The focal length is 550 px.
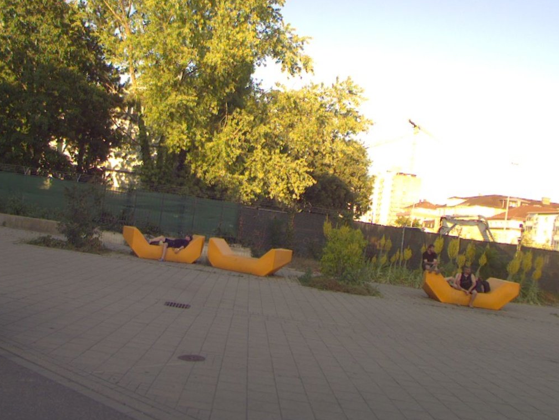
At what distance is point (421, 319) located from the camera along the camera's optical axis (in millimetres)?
13307

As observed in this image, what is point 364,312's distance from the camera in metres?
13.1

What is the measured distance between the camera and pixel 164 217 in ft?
79.9

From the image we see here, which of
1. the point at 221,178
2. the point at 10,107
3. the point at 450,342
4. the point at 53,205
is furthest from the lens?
the point at 221,178

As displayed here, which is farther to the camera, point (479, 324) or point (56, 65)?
point (56, 65)

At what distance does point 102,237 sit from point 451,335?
48.5 feet

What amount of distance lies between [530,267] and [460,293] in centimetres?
686

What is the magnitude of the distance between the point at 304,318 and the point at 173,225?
47.7 ft

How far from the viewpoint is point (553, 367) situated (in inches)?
385

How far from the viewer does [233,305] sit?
439 inches

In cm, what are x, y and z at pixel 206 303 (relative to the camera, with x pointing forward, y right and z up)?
(1088, -148, -180)

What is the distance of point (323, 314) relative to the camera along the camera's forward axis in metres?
11.9

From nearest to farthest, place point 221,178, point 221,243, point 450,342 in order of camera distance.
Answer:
1. point 450,342
2. point 221,243
3. point 221,178

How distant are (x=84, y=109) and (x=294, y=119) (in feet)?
45.7

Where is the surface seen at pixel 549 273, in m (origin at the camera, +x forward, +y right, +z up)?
(25.54, 11.61, -2.63)

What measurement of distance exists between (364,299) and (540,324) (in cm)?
495

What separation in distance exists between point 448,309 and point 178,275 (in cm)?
773

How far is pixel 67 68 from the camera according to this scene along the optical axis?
103 ft

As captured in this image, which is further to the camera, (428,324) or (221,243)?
(221,243)

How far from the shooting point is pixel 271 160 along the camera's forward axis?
1443 inches

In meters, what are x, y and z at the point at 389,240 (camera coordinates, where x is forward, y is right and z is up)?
(24.61, 4.68, -1.27)

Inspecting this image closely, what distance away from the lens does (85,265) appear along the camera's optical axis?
13.5 m

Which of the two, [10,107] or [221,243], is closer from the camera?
[221,243]
